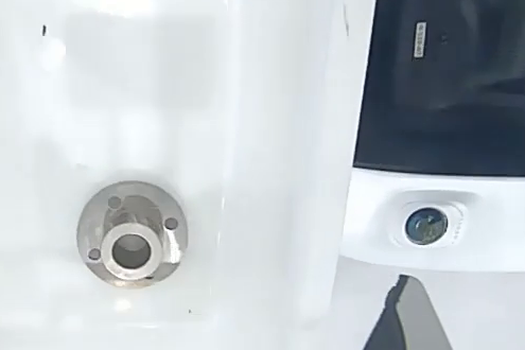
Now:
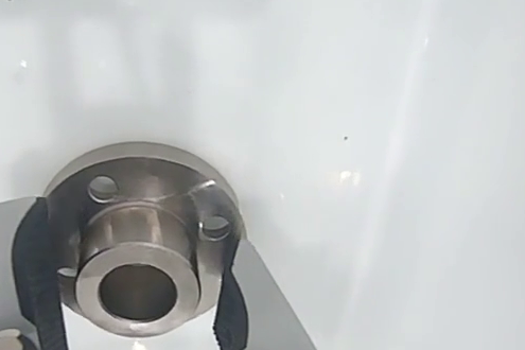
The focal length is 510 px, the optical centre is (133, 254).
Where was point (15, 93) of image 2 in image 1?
[44, 79]
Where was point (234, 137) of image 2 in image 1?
[154, 107]
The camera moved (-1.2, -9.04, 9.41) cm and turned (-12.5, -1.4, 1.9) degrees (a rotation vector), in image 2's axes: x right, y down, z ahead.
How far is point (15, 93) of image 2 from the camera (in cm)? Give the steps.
Match in image 1: (44, 79)
Lens distortion: small
Corrected for the turn = (44, 79) rotated by (12.5, 1.4, -1.9) degrees = (40, -53)
Parallax in y = -53 − 93 = -146 px
Pixels from centre = -53 − 254 = -307 px
Depth = (focal length × move down − pixels from centre × move ahead) ÷ parallax = (510 × (-9.04) − (-307) × 9.41) ÷ (-146) = (-4610.4 − (-2888.87)) ÷ (-146) = -1721.53 ÷ (-146) = 11.8 cm
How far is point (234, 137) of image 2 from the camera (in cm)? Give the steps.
Match in image 1: (154, 107)
Lens distortion: small
Corrected for the turn = (154, 107) rotated by (12.5, 1.4, -1.9) degrees = (162, -25)
Parallax in y = -25 − 137 = -162 px
Pixels from centre = -25 − 254 = -279 px
Depth = (focal length × move down − pixels from centre × move ahead) ÷ parallax = (510 × (-9.04) − (-279) × 9.41) ÷ (-162) = (-4610.4 − (-2625.39)) ÷ (-162) = -1985.01 ÷ (-162) = 12.3 cm
